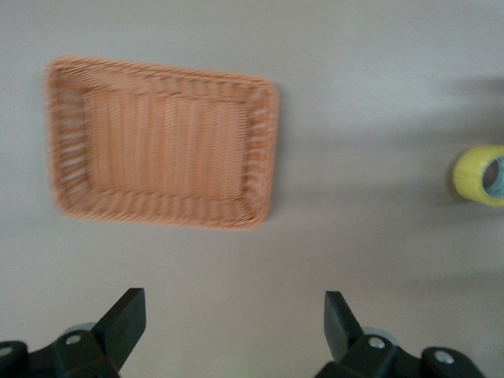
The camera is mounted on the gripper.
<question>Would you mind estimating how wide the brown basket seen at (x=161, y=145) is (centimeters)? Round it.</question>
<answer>About 24 centimeters.</answer>
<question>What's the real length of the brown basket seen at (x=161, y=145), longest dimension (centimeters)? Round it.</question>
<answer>My estimate is 34 centimeters.</answer>
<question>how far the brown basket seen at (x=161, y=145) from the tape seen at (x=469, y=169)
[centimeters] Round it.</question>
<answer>They're about 55 centimeters apart.</answer>
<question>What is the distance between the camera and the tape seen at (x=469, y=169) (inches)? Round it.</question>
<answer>Estimated at 22 inches.</answer>
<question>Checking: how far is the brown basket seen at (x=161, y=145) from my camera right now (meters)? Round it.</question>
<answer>I'd estimate 0.53 meters.</answer>
